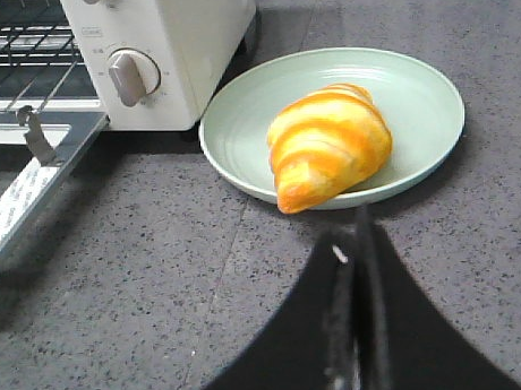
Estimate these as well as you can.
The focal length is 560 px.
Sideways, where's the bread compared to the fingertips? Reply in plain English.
Just about 1.2cm left.
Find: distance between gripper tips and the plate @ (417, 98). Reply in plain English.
Around 34.4cm, I'd say.
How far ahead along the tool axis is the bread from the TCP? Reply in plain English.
Around 21.3cm forward.
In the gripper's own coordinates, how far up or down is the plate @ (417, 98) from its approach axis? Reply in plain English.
You'd move 7.2cm down.
